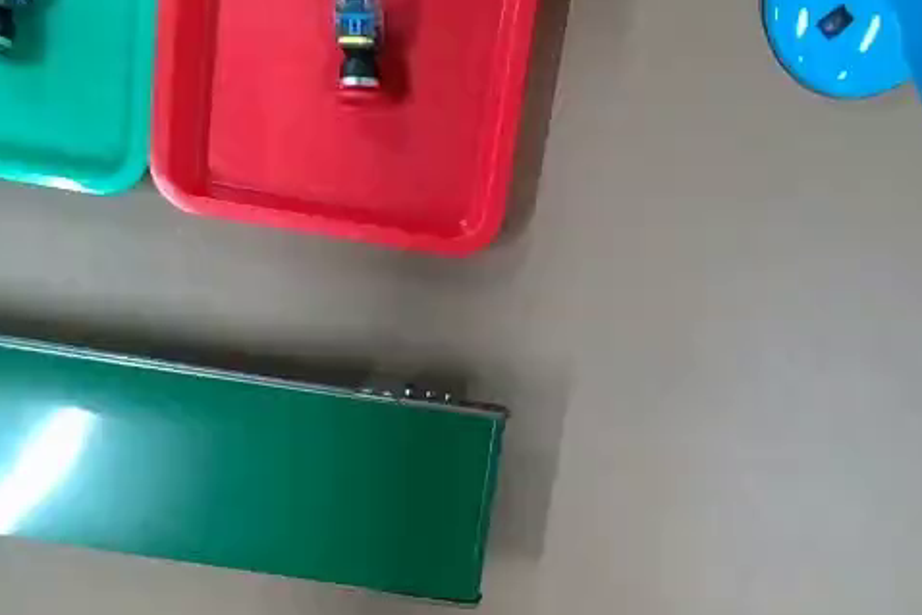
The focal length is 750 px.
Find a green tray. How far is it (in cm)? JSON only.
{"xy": [51, 112], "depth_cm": 56.3}
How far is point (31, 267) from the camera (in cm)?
59.0
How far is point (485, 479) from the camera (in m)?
0.56
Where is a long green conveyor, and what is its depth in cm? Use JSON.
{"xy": [33, 440], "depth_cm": 55.1}
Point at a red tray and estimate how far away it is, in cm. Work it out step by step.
Location: (257, 135)
Edge pixels: (158, 67), (522, 88)
Span in pixels = sqrt((522 - 158)^2 + (88 - 67)^2) = 365 px
Physical span ≈ 26.0 cm
Depth = focal length * physical span / span in pixels = 750 * 26.0 / 365 = 53.4 cm
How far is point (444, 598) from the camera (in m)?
0.58
